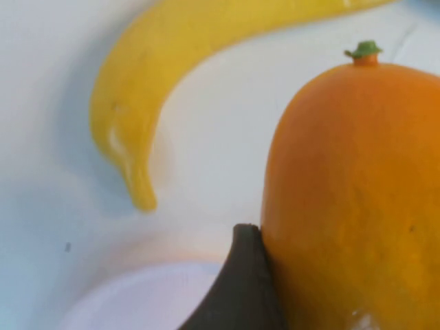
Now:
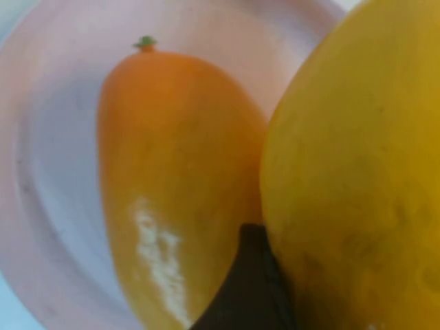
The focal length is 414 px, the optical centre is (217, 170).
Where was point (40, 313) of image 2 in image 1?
out of view
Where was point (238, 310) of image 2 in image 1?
on the gripper
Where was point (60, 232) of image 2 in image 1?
out of view
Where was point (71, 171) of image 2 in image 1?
out of view
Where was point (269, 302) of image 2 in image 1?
on the gripper
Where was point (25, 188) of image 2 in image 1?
out of view
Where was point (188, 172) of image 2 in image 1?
out of view
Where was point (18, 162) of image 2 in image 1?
out of view
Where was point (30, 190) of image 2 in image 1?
out of view
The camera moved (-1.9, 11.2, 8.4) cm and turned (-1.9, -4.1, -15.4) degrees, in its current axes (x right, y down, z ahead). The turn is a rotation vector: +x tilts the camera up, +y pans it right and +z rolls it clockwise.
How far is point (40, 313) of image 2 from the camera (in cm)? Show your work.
Same point in image 1: out of view, so can't triangulate
Depth ≈ 21.7 cm
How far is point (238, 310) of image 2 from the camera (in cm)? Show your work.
Same point in image 1: it moves with the camera, so can't triangulate
Depth ≈ 7.2 cm
